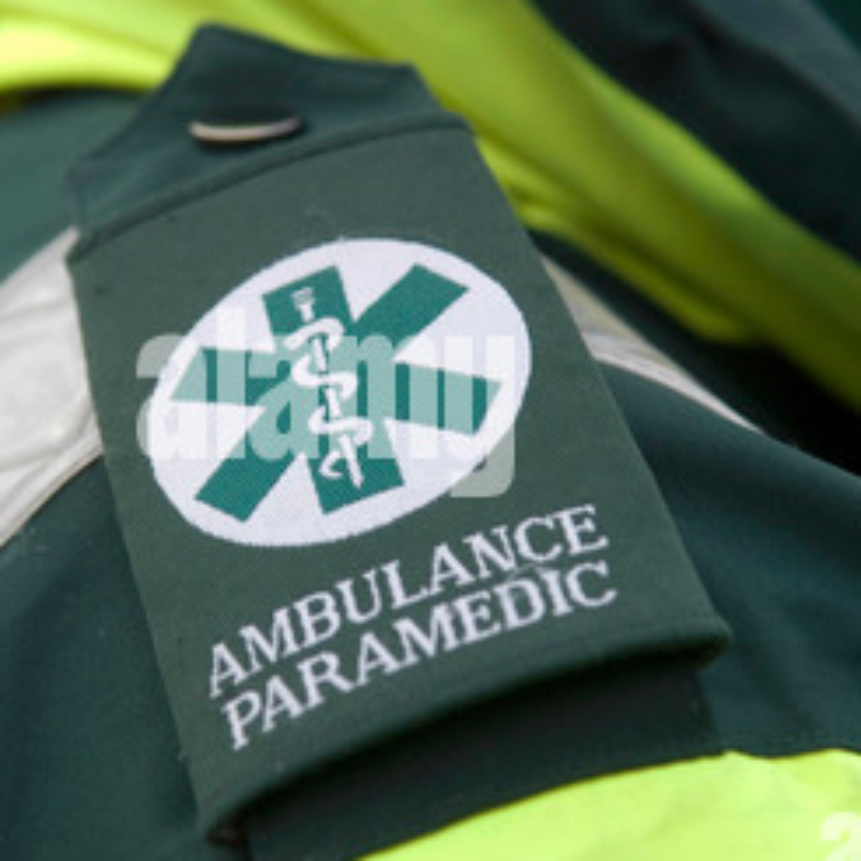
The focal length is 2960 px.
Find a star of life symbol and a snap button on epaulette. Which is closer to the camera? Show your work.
Star of life symbol: at (337, 393), depth ≈ 27.8 cm
Snap button on epaulette: at (246, 127), depth ≈ 31.0 cm
Comparison: 27.8 < 31.0
Answer: star of life symbol
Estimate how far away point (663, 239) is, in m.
0.330
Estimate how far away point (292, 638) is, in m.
0.265
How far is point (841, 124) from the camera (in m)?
0.314
